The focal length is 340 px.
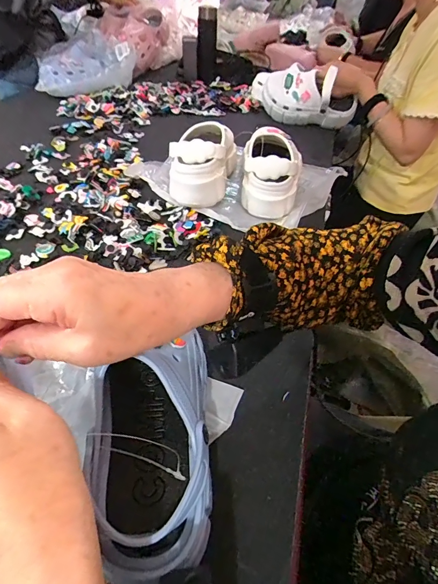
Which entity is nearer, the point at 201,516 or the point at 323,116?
the point at 201,516

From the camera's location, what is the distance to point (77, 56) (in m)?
1.068

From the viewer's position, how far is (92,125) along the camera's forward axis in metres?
0.894

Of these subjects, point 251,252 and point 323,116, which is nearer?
point 251,252

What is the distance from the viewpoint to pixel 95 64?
41.93 inches

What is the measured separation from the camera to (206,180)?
22.83 inches

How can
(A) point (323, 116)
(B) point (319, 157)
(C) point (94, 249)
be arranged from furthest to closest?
(B) point (319, 157), (A) point (323, 116), (C) point (94, 249)

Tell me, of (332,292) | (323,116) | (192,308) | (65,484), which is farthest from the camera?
(323,116)

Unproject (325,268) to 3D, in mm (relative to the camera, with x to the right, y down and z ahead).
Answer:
(97, -22, 313)

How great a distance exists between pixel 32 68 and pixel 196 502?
145.1 centimetres

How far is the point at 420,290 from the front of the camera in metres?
0.270

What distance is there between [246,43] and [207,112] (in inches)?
70.40

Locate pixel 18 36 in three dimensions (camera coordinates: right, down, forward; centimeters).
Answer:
(-65.9, -83.9, 112.7)

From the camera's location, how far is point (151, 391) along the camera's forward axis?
1.046 feet

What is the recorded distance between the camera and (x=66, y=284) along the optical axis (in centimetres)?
18.6

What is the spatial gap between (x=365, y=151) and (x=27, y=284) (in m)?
1.085

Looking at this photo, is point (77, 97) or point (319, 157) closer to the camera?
point (77, 97)

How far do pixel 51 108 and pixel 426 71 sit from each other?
958 mm

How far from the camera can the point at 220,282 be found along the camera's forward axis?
25.6 centimetres

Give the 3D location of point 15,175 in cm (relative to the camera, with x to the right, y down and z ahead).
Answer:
(-41.6, -23.8, 69.9)

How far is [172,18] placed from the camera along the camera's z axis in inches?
54.74

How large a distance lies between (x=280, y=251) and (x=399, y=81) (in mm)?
820

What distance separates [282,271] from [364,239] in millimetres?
90
